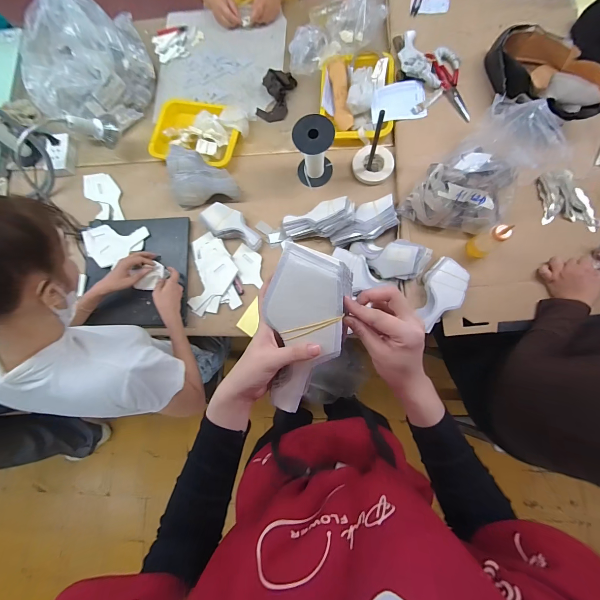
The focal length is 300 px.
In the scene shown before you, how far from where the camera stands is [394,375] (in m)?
0.331

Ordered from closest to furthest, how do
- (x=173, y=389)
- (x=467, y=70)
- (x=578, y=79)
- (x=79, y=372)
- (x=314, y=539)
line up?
(x=314, y=539), (x=79, y=372), (x=173, y=389), (x=578, y=79), (x=467, y=70)

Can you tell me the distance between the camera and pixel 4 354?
0.470 meters

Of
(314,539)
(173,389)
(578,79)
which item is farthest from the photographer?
(578,79)

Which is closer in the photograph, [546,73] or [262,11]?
[546,73]

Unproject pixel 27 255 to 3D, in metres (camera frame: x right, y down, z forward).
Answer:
(-0.383, -0.063, 0.407)

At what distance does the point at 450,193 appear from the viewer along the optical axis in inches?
26.55

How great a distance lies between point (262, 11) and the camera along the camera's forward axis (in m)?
0.876

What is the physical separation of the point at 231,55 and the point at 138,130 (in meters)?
0.370

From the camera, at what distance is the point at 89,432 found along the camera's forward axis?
1.312m

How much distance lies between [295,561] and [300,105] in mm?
1018

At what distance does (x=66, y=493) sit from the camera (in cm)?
138.4

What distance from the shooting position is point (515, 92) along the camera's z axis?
73.1 cm

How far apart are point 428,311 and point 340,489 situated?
490 mm

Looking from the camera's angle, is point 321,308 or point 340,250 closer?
point 321,308

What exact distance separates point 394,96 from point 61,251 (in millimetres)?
873

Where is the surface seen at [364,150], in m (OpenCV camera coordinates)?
(0.176, -0.411, 0.816)

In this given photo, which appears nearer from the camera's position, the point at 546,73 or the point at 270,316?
the point at 270,316

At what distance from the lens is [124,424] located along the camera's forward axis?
1.467 meters

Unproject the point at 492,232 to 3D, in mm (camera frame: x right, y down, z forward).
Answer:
(416, -148, 652)

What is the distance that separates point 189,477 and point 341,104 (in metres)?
0.939

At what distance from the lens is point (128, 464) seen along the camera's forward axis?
4.796 ft

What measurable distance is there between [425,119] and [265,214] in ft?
1.649
